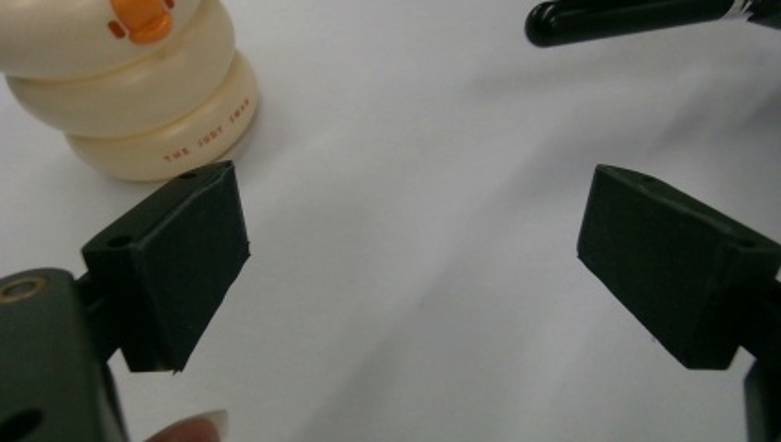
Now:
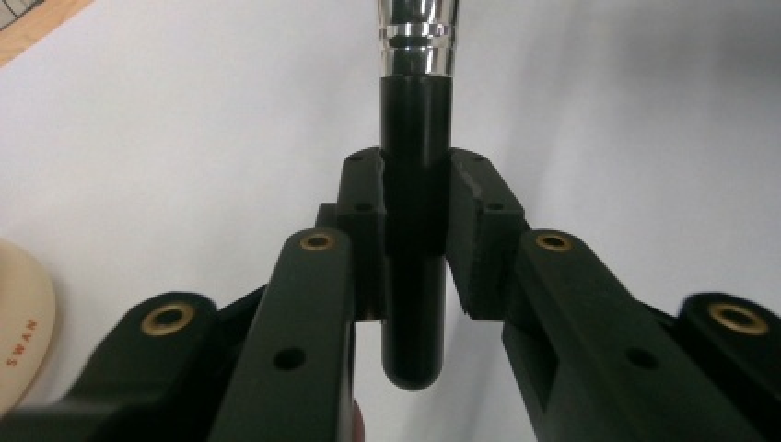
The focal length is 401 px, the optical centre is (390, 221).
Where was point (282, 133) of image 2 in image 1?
[450, 29]
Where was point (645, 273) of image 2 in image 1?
[760, 205]
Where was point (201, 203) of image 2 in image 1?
[372, 64]
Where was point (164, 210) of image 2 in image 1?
[342, 63]
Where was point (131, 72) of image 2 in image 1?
out of view
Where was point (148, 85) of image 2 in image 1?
out of view
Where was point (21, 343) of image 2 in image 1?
[238, 108]
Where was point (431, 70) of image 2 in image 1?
out of view
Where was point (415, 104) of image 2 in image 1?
out of view
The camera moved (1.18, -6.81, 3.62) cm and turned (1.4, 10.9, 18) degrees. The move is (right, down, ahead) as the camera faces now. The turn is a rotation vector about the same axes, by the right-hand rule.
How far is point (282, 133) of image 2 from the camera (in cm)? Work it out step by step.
Same point in image 1: (450, 29)
Lens distortion: small
With the camera's turn undone = (450, 29) rotated by (-1.4, -10.9, -18) degrees = (314, 43)
Disparity in y = 43 - 133 = -90 px
Pixels from centre = 43 - 221 = -178 px
Depth = (focal length * move down - pixels from centre * move ahead) / disparity = (401 * (-6.81) - (-178) * 3.62) / (-90) = (-2730.81 - (-644.36)) / (-90) = -2086.45 / (-90) = 23.2 cm
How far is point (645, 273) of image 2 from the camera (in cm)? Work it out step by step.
Same point in image 1: (760, 205)
Lens distortion: small
With the camera's turn undone = (760, 205) rotated by (-1.4, -10.9, -18) degrees = (621, 129)
Disparity in y = 129 - 273 = -144 px
Pixels from centre = 129 - 221 = -92 px
Depth = (focal length * move down - pixels from centre * move ahead) / disparity = (401 * (-6.81) - (-92) * 3.62) / (-144) = (-2730.81 - (-333.04)) / (-144) = -2397.77 / (-144) = 16.7 cm
